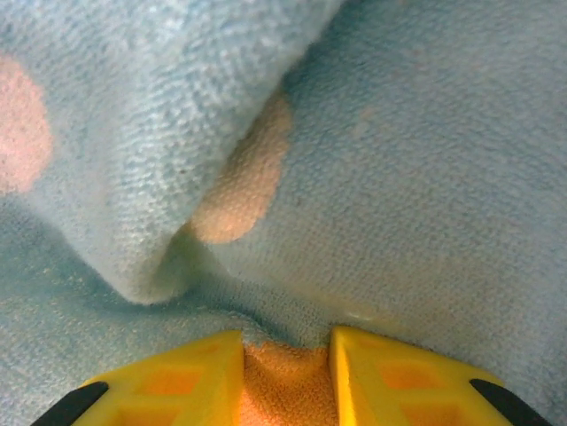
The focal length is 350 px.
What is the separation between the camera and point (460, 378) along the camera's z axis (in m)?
0.06

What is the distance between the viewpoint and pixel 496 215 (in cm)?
7.5

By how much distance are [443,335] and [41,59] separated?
0.373 feet

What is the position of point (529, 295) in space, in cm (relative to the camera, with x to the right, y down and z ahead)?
(5.5, 1.8, 7.7)

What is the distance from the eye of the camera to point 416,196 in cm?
7.7

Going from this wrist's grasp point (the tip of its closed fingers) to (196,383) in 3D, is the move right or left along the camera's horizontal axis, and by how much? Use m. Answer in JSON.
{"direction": "left", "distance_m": 0.018}

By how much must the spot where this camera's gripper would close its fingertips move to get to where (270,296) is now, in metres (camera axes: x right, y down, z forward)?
(-0.005, -0.013, 0.000)

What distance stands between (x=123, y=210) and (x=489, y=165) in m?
0.08

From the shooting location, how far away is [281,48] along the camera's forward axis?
0.07m

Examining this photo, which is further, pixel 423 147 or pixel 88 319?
pixel 88 319

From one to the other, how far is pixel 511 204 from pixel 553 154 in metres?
0.01

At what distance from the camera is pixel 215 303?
0.10 meters

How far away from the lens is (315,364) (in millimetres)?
91

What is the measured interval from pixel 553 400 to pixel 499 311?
2.1cm

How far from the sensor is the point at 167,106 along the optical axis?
0.227 feet

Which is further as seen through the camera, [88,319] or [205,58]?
[88,319]

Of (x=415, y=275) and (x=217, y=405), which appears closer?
(x=217, y=405)

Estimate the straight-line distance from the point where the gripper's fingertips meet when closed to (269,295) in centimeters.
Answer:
1.4

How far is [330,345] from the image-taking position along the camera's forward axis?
88 mm

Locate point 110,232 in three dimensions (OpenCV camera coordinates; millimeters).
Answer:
(-43, 5, 86)

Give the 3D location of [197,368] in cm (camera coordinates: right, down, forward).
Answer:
(-1.8, 3.2, 7.0)

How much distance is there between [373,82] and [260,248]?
0.05 meters

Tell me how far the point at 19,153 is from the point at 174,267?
0.158 ft

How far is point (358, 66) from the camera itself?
74 millimetres
